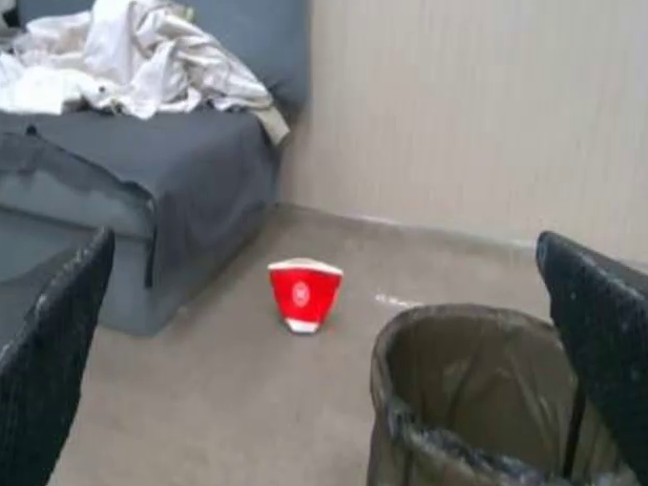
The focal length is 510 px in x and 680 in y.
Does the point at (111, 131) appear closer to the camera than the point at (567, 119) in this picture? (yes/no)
yes
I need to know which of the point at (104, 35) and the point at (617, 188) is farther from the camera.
the point at (617, 188)
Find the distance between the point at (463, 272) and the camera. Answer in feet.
about 4.4 feet
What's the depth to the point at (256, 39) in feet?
about 4.5 feet
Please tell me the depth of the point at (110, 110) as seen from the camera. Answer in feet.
about 3.6 feet
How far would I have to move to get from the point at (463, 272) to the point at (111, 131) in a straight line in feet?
about 2.9 feet
